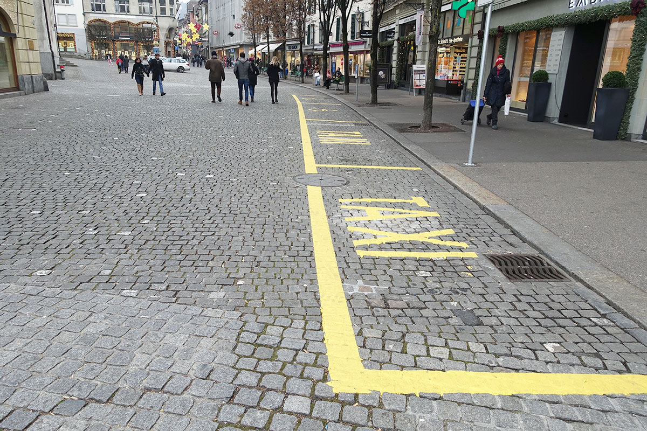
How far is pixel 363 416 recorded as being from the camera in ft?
8.45

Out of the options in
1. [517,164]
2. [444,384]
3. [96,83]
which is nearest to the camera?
[444,384]

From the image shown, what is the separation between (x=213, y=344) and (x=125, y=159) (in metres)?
6.47

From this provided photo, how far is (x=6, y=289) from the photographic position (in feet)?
12.4

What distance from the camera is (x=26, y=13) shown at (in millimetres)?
20281

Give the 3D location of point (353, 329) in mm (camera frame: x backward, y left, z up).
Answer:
(-3400, -210, -802)

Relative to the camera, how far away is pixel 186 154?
9258mm

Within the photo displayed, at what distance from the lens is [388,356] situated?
3084 mm

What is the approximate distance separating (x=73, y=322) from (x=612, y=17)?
13.5 metres

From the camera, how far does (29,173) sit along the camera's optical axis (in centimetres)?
746

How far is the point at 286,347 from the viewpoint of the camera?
315 cm

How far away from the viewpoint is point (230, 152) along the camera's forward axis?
9.61 m

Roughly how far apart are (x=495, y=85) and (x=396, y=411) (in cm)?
1213

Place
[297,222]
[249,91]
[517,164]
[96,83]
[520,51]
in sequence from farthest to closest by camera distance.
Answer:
[96,83], [249,91], [520,51], [517,164], [297,222]

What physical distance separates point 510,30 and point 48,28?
26.9 metres

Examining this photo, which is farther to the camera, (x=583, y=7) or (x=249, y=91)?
(x=249, y=91)

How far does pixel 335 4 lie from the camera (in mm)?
34656

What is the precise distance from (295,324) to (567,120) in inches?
538

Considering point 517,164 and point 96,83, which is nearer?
point 517,164

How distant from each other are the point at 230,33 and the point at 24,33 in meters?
62.2

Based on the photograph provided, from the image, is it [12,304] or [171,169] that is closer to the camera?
[12,304]

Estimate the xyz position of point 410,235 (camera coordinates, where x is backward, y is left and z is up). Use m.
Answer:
(-5.29, -0.95, -0.22)

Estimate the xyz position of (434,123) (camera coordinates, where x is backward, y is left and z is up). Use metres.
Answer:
(-14.59, -3.34, 2.79)
